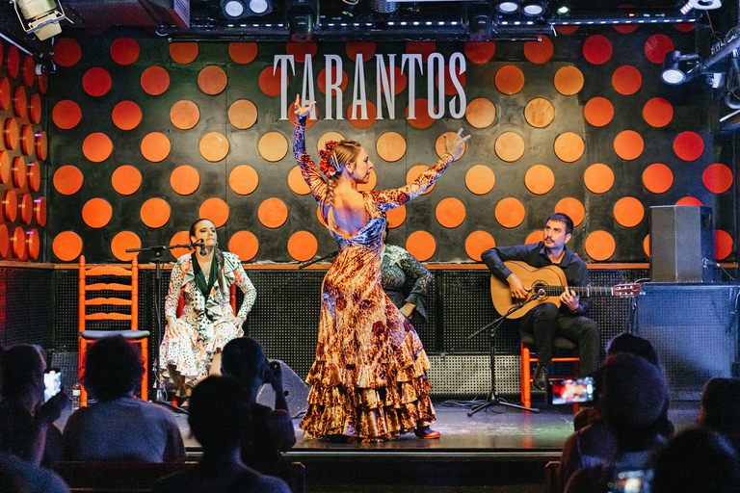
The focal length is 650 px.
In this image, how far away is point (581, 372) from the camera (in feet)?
17.2

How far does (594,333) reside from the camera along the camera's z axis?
522 cm

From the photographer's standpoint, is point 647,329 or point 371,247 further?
point 647,329

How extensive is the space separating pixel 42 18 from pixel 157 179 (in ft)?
5.62

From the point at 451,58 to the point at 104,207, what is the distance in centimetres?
367

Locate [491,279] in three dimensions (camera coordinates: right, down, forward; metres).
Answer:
(1.07, 0.29, 5.69)

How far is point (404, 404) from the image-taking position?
3.95 m

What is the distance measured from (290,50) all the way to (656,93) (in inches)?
141

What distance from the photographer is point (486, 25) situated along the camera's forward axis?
5.55 meters

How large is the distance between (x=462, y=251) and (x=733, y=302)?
2487 mm

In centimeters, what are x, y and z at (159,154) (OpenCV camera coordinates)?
(-206, -90, 634)

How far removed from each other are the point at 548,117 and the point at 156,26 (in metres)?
3.83

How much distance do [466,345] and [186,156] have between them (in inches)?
128

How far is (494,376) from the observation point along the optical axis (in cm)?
563

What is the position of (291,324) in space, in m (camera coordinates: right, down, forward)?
(-0.74, 0.73, 6.11)

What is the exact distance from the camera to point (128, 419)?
82.1 inches

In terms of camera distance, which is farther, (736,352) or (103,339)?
(736,352)

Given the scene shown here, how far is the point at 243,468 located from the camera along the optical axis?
5.20 feet

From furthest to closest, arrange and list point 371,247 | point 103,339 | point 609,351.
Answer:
point 371,247
point 609,351
point 103,339

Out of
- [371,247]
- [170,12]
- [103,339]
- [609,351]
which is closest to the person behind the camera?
[103,339]

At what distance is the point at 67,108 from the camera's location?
20.8 ft

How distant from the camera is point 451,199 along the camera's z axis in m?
6.29

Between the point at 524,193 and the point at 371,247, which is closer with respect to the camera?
the point at 371,247
